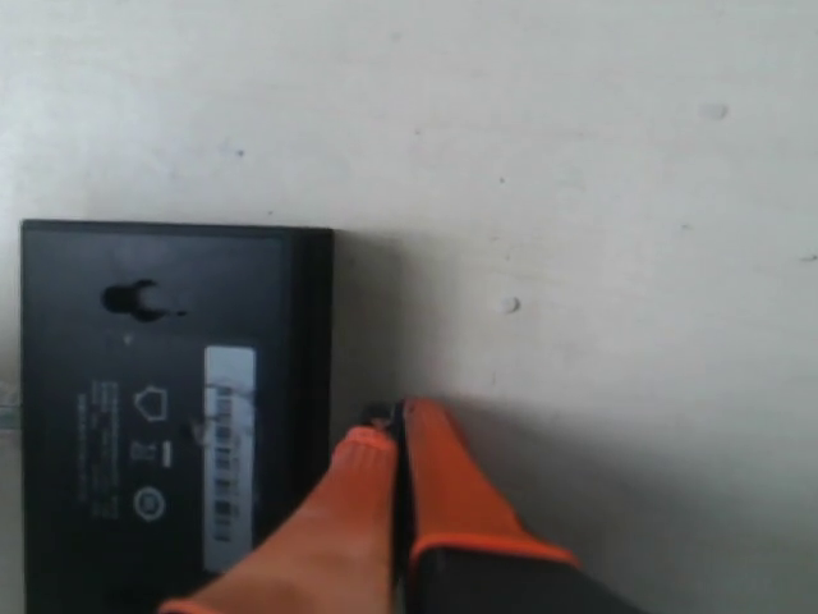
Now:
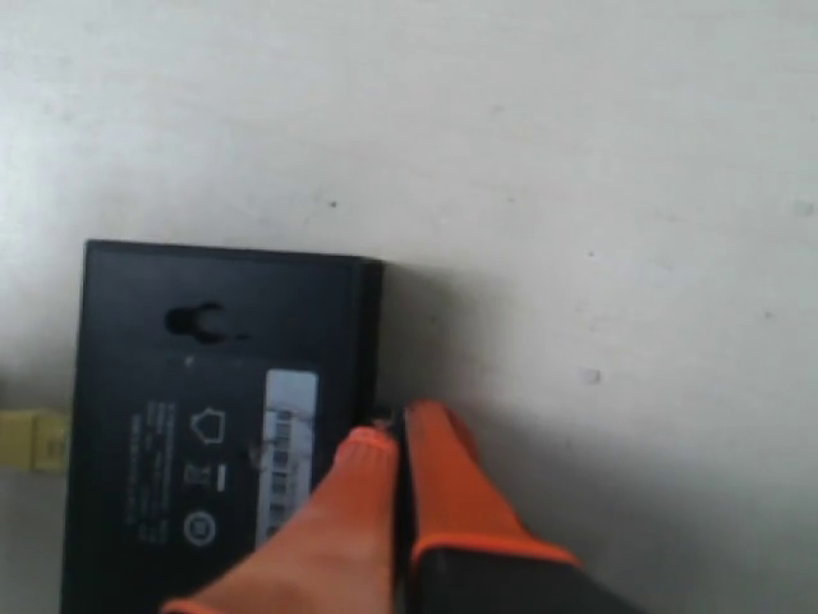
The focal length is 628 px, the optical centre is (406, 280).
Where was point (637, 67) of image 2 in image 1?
[466, 24]
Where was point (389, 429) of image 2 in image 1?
on the gripper
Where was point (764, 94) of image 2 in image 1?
[593, 39]
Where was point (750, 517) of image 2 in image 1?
[613, 467]
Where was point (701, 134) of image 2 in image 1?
[534, 88]
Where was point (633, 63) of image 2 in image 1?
[462, 20]
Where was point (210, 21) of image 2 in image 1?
[50, 18]
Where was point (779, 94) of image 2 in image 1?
[607, 37]
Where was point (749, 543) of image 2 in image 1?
[614, 492]
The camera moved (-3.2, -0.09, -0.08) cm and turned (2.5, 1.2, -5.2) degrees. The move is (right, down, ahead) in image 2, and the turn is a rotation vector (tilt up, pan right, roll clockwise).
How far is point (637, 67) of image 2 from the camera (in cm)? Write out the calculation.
Same point in image 1: (466, 24)
Lens distortion: small
With the camera's turn undone = (466, 24) rotated by (-2.5, -1.2, 5.2) degrees = (473, 62)
Shift in x = 473 − 637 = -164 px
Pixels from centre = 473 − 406 = 67 px
Depth = (focal length × move right − pixels from centre × move ahead) ÷ shift = (628 × (-3.2) − 67 × (-0.08)) ÷ (-164) = (-2009.6 − (-5.36)) ÷ (-164) = -2004.24 ÷ (-164) = 12.2 cm
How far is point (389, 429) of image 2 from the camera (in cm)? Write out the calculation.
Same point in image 1: it moves with the camera, so can't triangulate
Depth by eye ≈ 10.3 cm
